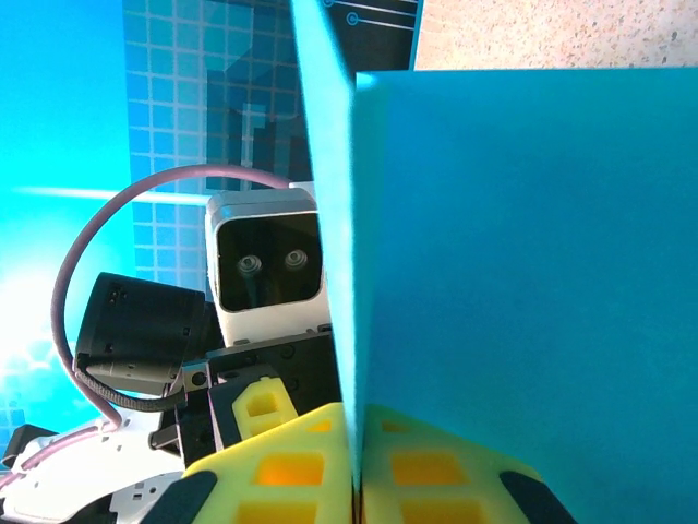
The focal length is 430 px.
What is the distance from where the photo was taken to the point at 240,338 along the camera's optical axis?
18.5 centimetres

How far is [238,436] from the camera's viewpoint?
135mm

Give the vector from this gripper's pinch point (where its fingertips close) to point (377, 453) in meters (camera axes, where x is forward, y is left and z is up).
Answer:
(-0.025, -0.003, 0.005)

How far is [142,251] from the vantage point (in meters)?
0.68

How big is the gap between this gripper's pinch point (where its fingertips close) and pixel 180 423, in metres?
0.11

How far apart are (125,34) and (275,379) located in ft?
2.04

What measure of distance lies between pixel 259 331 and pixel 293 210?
0.06 meters

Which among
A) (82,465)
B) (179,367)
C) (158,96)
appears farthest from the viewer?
(158,96)

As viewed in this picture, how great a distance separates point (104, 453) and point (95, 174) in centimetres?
45.5

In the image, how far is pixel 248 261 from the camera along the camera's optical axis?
0.16 metres

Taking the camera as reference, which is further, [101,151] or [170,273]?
[170,273]

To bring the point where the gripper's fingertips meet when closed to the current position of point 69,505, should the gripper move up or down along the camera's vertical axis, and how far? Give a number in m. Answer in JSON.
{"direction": "down", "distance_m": 0.150}

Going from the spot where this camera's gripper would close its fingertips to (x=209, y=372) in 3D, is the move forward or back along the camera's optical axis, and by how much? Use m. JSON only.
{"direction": "forward", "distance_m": 0.073}

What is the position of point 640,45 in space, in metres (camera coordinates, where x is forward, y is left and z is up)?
(0.249, -0.171, 0.130)

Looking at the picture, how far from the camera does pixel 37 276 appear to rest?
0.65 meters

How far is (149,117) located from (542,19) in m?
0.53

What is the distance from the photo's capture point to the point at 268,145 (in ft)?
2.19

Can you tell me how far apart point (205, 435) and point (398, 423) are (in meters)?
0.12

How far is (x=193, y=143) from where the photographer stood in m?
0.64

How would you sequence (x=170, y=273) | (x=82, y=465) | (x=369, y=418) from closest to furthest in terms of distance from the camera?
(x=369, y=418), (x=82, y=465), (x=170, y=273)

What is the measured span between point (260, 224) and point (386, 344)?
0.243ft

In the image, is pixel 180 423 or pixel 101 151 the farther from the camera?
pixel 101 151

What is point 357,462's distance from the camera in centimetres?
6.4

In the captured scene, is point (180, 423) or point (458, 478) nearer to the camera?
point (458, 478)

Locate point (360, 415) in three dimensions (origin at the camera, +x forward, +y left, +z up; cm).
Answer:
(6.3, -0.1, -2.2)

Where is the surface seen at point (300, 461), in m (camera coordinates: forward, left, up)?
(0.068, 0.008, -0.031)

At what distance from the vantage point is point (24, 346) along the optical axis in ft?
2.25
